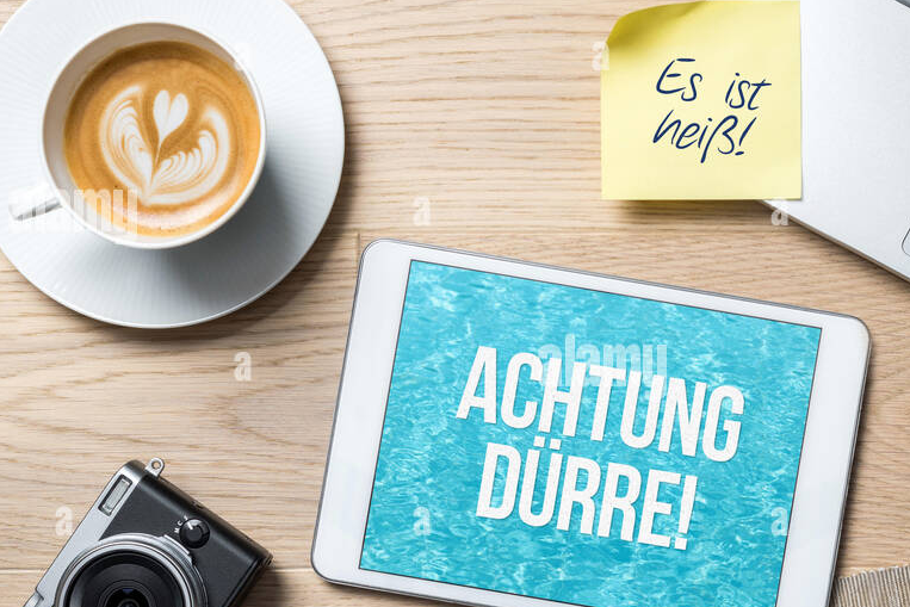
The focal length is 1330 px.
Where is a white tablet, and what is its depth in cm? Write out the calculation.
Location: (592, 450)
Opposite edges: (340, 408), (843, 491)
Apparent span = √((843 − 340)² + (491 − 408)²) = 510 px
Actual span ≈ 20.3 cm
Distance = focal length × actual span ÷ apparent span = 1330 × 20.3 ÷ 510 = 52.9 cm
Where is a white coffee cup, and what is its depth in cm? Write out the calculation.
Location: (54, 137)
Opposite edges: (13, 218), (218, 42)
Apparent span = √((218 − 13)² + (218 − 42)²) = 270 px
Actual span ≈ 10.1 cm
Distance = focal length × actual span ÷ apparent span = 1330 × 10.1 ÷ 270 = 49.8 cm
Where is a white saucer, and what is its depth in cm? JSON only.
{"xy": [228, 246], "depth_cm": 51.4}
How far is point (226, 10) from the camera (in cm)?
51.8
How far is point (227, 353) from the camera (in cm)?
53.2
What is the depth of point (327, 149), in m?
0.52
